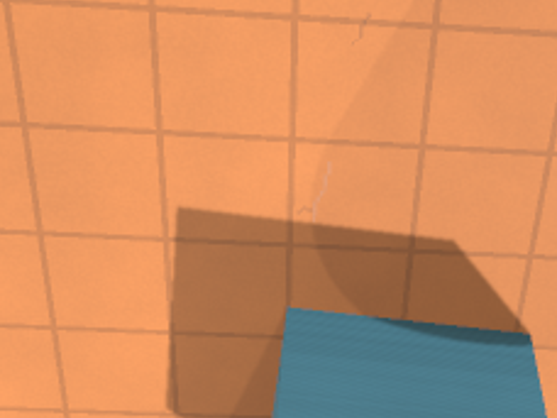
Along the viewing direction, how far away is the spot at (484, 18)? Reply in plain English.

The camera is separated from the spot at (484, 18) by 7.3 inches.

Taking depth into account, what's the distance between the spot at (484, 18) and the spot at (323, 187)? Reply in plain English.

The real-world distance between the spot at (484, 18) and the spot at (323, 187) is approximately 1.9 inches.

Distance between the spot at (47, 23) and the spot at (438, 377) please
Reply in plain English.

Between the spot at (47, 23) and the spot at (438, 377), the distance is 4.0 inches.

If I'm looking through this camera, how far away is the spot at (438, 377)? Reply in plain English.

The estimated depth of the spot at (438, 377) from the camera is 8.4 inches.

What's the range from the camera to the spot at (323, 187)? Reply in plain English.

The distance between the lens and the spot at (323, 187) is 8.2 inches.

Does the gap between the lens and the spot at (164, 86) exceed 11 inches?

Nope

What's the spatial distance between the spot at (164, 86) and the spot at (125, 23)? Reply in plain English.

Taking depth into account, the spot at (164, 86) and the spot at (125, 23) are 0.5 inches apart.

